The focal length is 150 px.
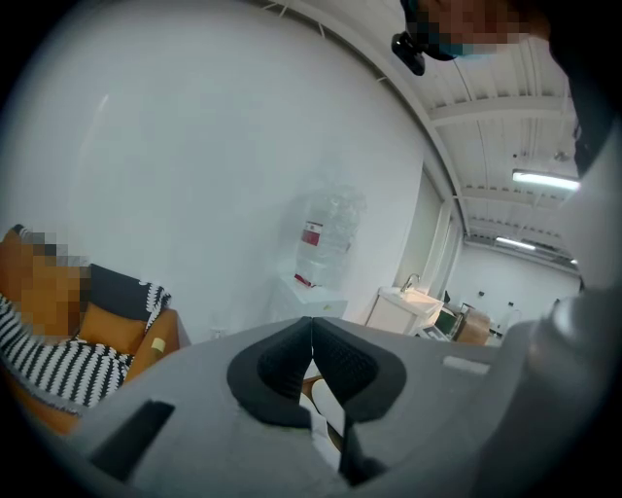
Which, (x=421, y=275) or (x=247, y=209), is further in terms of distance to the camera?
(x=421, y=275)

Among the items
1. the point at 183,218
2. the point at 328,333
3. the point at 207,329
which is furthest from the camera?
the point at 207,329

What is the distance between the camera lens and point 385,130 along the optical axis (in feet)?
3.345

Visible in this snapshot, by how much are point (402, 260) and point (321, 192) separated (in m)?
1.620

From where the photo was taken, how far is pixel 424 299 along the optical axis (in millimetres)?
1602

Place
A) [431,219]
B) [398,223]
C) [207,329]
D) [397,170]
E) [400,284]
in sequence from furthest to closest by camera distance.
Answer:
[431,219]
[400,284]
[398,223]
[397,170]
[207,329]

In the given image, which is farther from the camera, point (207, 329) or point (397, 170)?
point (397, 170)

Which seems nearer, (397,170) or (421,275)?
(397,170)

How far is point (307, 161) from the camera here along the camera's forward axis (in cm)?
76.8

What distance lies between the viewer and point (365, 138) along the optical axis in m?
0.933

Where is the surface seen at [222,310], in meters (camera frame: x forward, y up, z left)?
(0.708, -0.360, 0.500)

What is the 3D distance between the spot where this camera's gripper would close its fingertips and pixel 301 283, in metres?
0.604

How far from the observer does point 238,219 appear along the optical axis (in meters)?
0.668

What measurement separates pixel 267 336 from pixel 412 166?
1.921m

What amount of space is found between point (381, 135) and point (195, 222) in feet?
4.794

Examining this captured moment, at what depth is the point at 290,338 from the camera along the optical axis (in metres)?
0.082

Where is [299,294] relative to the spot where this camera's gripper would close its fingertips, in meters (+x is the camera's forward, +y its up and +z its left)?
(0.516, -0.157, 0.061)

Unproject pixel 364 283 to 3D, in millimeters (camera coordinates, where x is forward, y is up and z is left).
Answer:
(1228, -327, -466)

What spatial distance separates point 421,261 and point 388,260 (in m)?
1.511

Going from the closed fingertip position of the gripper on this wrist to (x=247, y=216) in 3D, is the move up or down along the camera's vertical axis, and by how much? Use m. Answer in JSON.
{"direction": "up", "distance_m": 0.201}

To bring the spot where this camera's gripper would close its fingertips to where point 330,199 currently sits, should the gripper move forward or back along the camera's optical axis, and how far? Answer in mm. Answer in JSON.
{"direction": "forward", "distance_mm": 562}

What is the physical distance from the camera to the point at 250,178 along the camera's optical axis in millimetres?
652

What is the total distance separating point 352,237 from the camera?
0.698m

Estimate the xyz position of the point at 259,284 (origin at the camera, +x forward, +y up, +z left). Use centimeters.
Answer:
(78.5, -21.4, 29.0)

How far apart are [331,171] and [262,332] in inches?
37.05

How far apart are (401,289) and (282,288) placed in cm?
154.8

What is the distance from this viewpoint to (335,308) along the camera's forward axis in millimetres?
685
